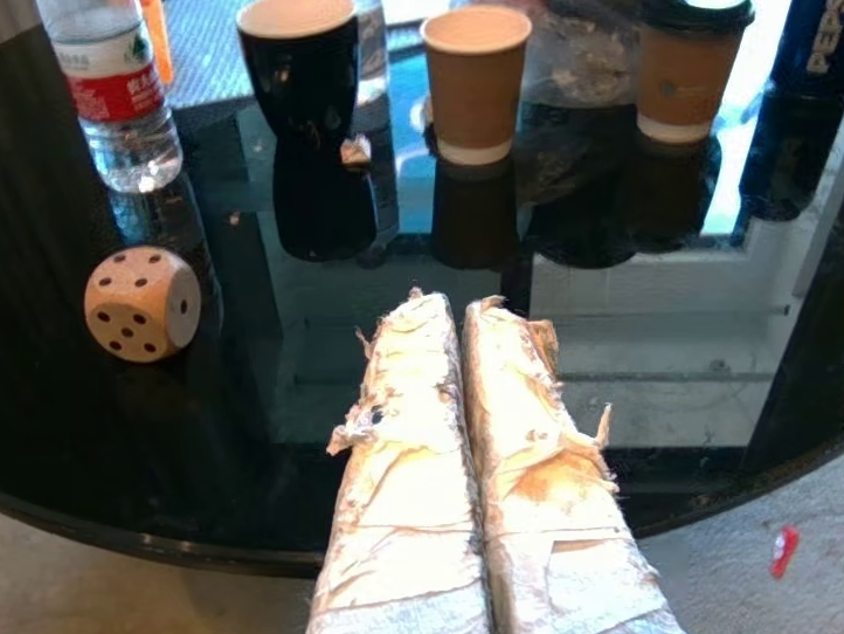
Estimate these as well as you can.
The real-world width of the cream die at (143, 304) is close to 2.6 inches.
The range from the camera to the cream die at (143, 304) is 16.5 inches.
